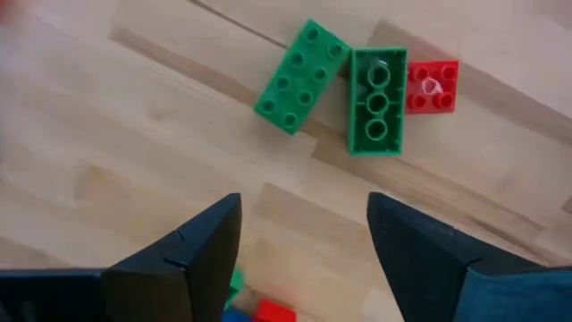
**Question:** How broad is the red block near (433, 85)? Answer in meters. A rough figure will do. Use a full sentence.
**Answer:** From the image, the width of the red block near (433, 85) is estimated at 0.03 meters.

